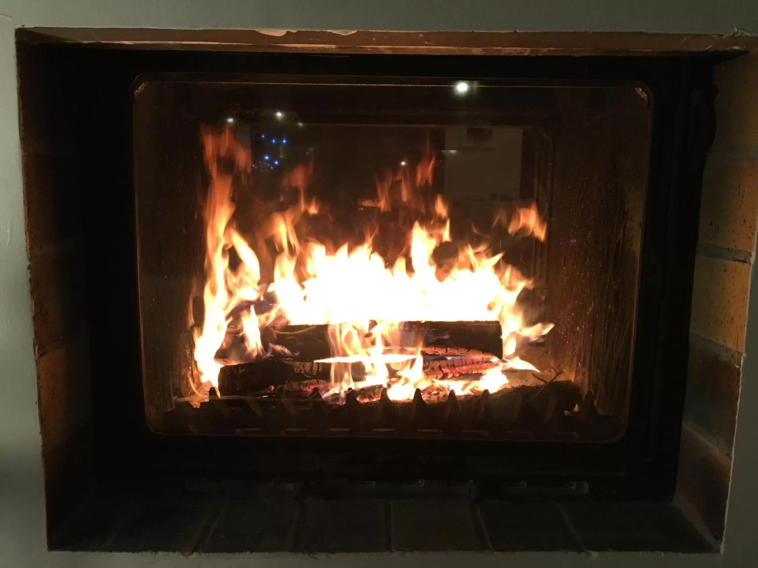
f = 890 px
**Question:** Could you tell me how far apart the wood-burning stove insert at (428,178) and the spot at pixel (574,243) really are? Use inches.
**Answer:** 7.3 in

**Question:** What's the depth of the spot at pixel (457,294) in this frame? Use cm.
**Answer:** 107.3 cm

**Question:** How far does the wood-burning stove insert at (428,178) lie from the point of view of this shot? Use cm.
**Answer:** 103.3 cm

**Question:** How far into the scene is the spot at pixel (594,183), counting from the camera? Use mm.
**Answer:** 1016 mm

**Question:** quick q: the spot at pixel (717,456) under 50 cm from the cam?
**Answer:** no

